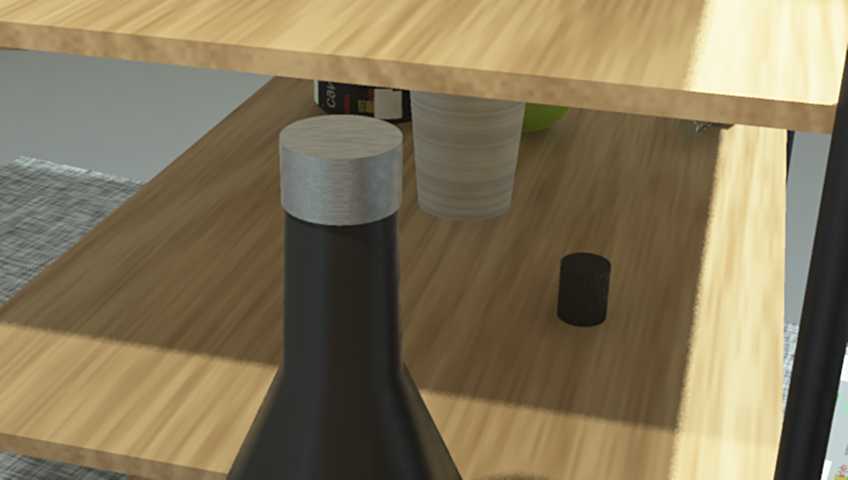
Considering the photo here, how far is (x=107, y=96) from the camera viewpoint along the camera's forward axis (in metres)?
3.227

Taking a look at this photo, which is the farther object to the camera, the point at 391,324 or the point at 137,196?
the point at 137,196

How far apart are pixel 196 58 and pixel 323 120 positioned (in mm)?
64

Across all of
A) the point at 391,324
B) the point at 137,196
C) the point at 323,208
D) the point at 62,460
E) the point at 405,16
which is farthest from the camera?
the point at 137,196

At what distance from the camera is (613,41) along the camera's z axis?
1.210 ft

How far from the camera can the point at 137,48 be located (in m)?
0.366

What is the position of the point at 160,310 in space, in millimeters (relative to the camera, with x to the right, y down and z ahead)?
(-109, 29, 525)

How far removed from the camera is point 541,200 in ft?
2.083

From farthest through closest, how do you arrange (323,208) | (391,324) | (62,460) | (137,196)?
(137,196) → (62,460) → (391,324) → (323,208)

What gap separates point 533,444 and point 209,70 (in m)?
3.099

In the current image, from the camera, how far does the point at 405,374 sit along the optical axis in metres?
0.336

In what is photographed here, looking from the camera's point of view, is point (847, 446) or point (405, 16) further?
point (847, 446)

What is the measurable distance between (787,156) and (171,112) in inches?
99.27

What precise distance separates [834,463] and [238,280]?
0.315m

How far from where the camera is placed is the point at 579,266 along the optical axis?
1.691 ft

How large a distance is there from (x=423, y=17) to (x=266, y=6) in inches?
1.95

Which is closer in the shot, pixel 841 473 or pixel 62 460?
pixel 62 460

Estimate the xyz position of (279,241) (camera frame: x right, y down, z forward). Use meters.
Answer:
(-0.067, 0.001, 0.586)

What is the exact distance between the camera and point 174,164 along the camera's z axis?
0.667 meters

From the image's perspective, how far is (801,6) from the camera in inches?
16.08

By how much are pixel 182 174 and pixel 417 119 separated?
0.135m

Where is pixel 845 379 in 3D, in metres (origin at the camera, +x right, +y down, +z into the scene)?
(0.236, 0.078, 0.712)

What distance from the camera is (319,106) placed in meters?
0.739
